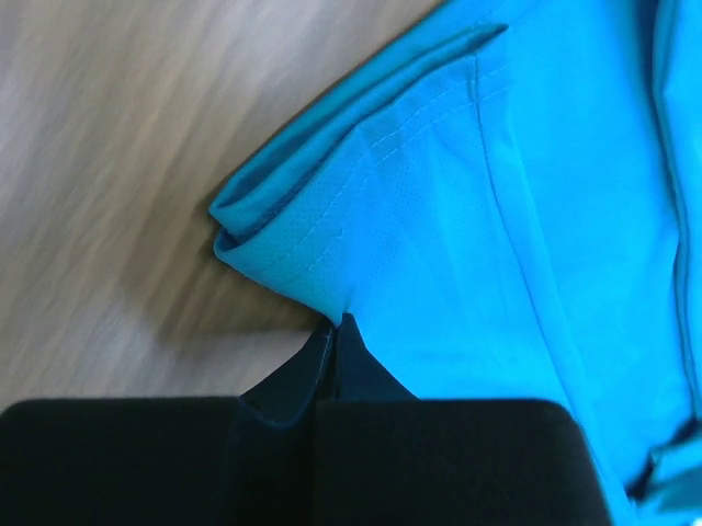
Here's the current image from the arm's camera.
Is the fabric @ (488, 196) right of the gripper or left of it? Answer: It's right for the fabric @ (488, 196).
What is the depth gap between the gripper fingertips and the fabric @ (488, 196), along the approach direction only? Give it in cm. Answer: Estimated 3.9cm.
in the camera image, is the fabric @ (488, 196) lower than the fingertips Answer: No.
